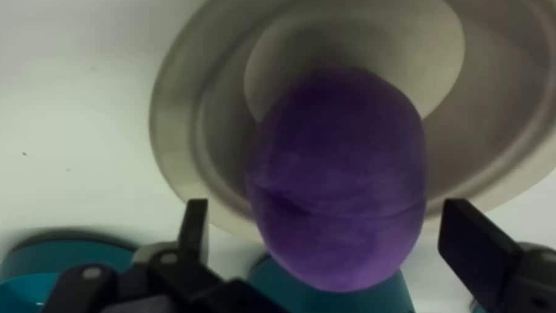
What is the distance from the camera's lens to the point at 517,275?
11.0 centimetres

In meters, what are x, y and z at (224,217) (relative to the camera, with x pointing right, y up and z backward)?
(-0.024, -0.027, -0.202)

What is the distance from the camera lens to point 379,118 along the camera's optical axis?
0.490 ft

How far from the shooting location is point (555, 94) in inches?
6.70

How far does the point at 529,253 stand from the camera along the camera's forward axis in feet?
0.416

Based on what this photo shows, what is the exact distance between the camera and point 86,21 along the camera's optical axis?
0.524ft

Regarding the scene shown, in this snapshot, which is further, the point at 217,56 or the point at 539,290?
the point at 217,56

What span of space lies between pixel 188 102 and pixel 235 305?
0.274 feet

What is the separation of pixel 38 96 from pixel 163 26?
66mm

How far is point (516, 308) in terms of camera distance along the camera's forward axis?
96mm

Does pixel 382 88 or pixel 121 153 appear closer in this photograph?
pixel 382 88

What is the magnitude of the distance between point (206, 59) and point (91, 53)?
5.8 centimetres

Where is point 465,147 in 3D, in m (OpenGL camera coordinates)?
(0.081, 0.004, -0.205)

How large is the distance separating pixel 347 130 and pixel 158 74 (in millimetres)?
83

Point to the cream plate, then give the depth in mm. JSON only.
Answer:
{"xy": [174, 123], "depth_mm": 160}

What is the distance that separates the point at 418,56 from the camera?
0.616 feet

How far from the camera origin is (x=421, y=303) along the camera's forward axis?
37.6cm

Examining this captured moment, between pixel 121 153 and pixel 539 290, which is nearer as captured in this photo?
pixel 539 290
